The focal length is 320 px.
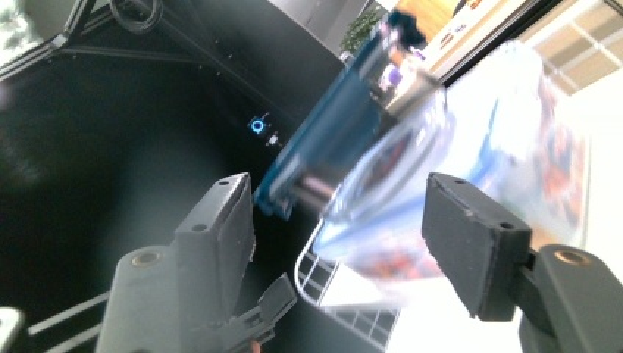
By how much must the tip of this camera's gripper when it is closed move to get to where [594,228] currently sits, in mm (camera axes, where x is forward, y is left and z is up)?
(32, -120, -17)

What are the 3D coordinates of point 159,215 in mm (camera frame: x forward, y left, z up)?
(1305, 621, -161)

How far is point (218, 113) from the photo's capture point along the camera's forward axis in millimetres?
1607

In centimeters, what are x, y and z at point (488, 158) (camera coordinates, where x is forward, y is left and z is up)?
(14.1, -7.8, 0.8)

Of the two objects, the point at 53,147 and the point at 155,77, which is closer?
the point at 53,147

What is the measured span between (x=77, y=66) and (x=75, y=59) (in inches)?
1.51

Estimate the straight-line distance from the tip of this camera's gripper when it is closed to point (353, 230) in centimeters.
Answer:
12.1

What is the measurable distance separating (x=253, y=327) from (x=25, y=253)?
48.52 inches

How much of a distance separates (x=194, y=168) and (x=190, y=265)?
1.471 m

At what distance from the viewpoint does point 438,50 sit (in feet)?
5.103

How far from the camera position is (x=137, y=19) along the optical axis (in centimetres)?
146.3

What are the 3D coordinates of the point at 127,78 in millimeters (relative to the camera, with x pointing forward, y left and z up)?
(1483, 860, 455)

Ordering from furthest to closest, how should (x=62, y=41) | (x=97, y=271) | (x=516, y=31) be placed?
(x=62, y=41) > (x=97, y=271) > (x=516, y=31)

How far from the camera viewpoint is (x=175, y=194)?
136.9 cm

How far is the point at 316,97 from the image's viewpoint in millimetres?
1534

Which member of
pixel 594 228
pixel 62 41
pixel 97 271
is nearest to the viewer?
pixel 594 228

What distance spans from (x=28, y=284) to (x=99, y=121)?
26.60 inches

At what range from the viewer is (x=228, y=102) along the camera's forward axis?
1658 millimetres

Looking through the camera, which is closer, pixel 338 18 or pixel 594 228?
pixel 594 228

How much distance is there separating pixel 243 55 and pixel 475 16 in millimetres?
1039

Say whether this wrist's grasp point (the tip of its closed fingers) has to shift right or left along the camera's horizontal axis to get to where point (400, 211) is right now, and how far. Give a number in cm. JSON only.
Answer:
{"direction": "right", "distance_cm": 4.3}

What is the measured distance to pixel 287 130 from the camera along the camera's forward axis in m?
1.684

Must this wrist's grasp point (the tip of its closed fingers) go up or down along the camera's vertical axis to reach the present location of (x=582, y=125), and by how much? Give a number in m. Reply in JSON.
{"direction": "up", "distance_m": 0.036}

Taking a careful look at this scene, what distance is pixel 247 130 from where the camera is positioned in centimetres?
164.2

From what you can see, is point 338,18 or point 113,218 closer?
point 113,218

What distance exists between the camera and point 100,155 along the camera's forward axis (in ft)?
4.313

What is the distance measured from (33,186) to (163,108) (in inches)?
23.23
